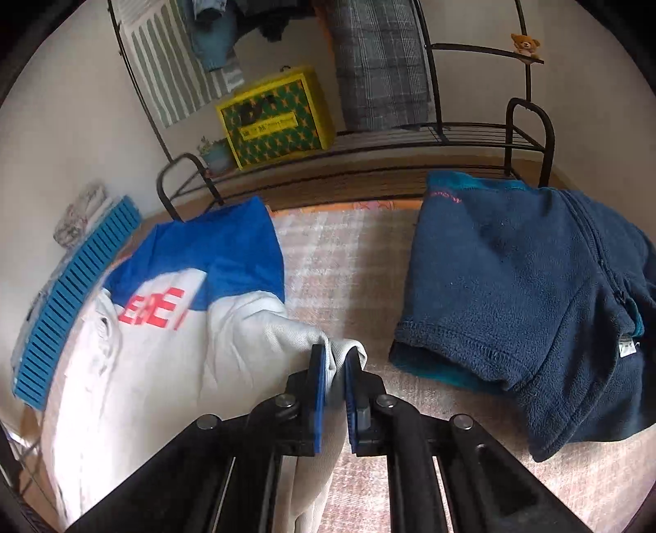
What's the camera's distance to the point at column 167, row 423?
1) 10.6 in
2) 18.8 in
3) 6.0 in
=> 3
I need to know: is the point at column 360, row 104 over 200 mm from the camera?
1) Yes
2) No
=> 1
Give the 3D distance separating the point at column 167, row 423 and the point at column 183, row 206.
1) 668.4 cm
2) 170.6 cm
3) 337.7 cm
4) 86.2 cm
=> 2
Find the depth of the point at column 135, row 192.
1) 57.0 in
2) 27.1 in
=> 1
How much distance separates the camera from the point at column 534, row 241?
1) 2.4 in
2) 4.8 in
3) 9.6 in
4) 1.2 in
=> 2
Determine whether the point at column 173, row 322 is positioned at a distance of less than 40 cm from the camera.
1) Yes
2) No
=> 1
